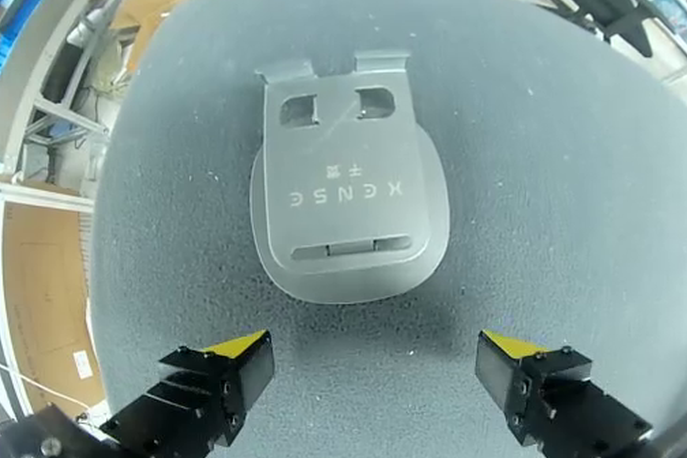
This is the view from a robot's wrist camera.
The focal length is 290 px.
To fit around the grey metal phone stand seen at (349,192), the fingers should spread 0.09 m.
